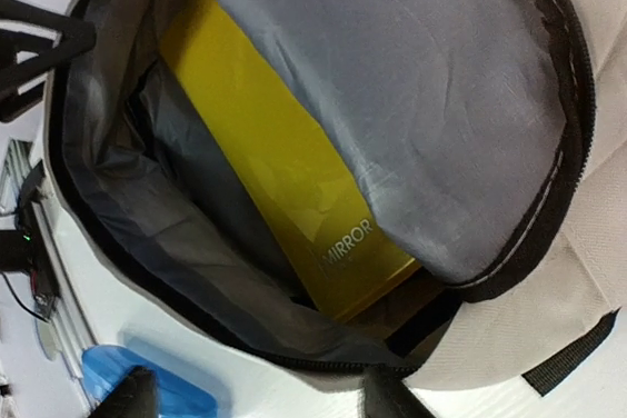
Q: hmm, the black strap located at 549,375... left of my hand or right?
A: right
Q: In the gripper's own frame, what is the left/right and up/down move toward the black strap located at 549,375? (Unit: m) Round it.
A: right by 0.14 metres, down by 0.05 metres
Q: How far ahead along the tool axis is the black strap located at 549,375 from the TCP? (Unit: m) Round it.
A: 0.02 metres
